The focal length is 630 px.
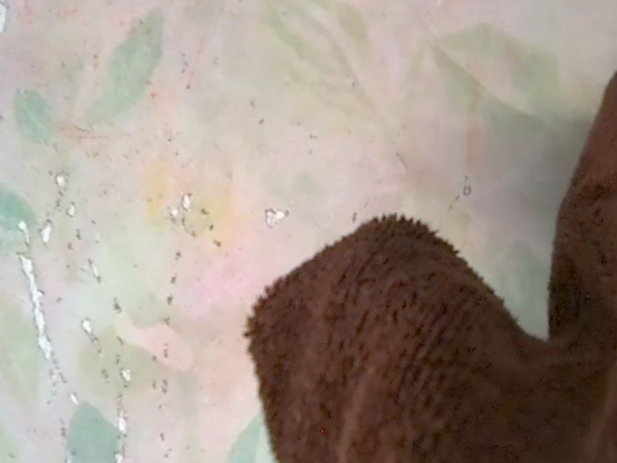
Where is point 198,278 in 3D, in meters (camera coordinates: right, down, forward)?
(-0.030, 0.013, 0.191)

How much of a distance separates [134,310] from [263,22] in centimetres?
8.8

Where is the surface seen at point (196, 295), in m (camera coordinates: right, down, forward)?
(-0.031, 0.017, 0.191)

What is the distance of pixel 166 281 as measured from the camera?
0.196 m

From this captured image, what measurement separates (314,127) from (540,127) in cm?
6.2

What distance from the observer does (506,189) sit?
151mm

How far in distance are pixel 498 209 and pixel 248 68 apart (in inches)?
3.27

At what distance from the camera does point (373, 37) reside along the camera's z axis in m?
0.170

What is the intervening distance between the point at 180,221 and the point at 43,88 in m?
0.070

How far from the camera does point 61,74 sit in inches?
8.68

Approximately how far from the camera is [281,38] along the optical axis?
18.4 centimetres

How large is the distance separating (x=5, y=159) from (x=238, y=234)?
0.306 ft

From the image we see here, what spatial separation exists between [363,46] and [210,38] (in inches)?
1.96

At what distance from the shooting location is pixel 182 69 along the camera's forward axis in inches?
7.82

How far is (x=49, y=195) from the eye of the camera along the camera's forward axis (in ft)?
0.717

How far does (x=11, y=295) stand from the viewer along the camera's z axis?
223mm

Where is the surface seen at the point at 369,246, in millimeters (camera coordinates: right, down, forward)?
(9, 2, 87)

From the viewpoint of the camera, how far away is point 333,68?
0.175 m
